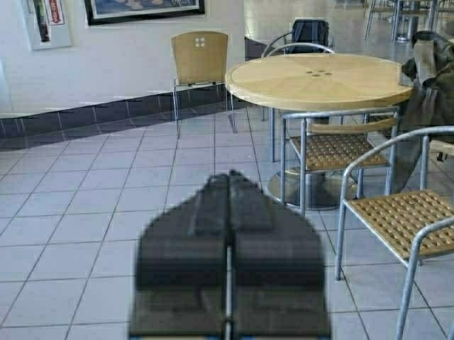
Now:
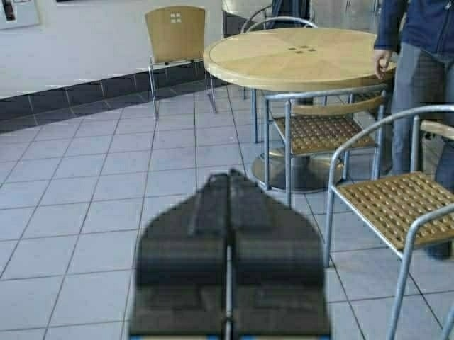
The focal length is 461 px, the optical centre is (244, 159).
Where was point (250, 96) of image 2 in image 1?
[268, 118]
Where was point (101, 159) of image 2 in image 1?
[125, 172]
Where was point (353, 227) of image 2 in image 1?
[365, 243]
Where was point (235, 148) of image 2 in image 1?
[252, 166]
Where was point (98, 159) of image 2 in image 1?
[121, 173]
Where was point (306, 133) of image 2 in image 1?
[320, 151]
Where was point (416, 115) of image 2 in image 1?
[426, 135]
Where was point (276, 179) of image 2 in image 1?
[292, 197]
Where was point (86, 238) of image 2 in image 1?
[109, 245]
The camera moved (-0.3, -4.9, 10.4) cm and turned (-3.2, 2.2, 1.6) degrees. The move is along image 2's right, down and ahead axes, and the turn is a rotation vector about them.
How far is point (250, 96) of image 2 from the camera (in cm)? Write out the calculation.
Same point in image 1: (268, 118)
Lens distortion: small
Without the rotation = (268, 118) rotated by (3.2, -2.2, -1.6) degrees = (249, 92)
Disparity in y = 92 - 96 = -4 px, too small to triangulate
Depth ≈ 340.3 cm
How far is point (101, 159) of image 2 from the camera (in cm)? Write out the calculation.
Same point in image 1: (125, 172)
Lens distortion: small
Without the rotation = (125, 172) rotated by (3.2, -2.2, -1.6) degrees = (106, 150)
Disparity in y = 150 - 159 = -9 px, too small to triangulate
Depth ≈ 268.9 cm
